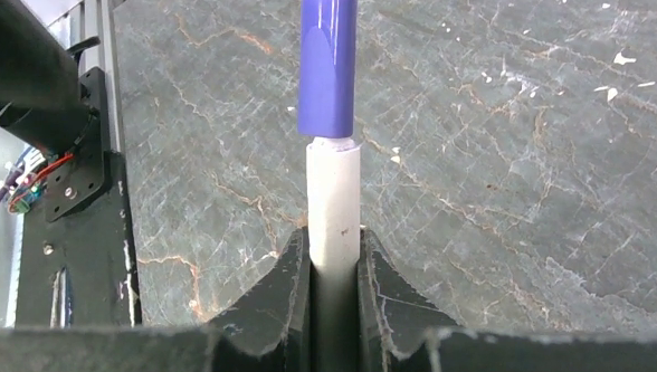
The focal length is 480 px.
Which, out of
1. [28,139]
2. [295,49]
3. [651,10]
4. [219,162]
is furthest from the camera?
[28,139]

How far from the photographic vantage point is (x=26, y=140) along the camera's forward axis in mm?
453

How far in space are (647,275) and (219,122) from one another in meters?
0.33

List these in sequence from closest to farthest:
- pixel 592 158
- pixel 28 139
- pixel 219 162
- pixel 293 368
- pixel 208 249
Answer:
pixel 293 368 < pixel 592 158 < pixel 208 249 < pixel 219 162 < pixel 28 139

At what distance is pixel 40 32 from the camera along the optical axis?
0.14 meters

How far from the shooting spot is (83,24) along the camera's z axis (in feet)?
2.15

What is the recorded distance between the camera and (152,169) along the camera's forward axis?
0.42 meters

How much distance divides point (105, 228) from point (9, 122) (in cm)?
13.5

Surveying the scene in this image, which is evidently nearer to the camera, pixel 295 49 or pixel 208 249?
pixel 208 249

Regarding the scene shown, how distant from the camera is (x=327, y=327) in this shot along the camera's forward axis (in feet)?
0.38

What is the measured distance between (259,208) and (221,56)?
0.630 ft

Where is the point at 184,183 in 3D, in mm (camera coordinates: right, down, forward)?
(-116, -2, 394)

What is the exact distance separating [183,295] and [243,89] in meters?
0.18

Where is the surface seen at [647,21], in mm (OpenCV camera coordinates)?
(188, -97, 277)

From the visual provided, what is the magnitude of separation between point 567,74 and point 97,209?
384 mm

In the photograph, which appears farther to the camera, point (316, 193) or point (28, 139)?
point (28, 139)

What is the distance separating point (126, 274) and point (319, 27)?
326 mm

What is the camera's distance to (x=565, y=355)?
3.3 centimetres

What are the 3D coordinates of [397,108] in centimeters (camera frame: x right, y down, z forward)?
(4.7, -5.3, 33.1)

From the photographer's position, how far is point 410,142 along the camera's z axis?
0.31 meters

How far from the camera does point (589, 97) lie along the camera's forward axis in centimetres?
27.0

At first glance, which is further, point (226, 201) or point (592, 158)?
point (226, 201)

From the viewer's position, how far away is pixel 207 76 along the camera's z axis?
1.502 feet
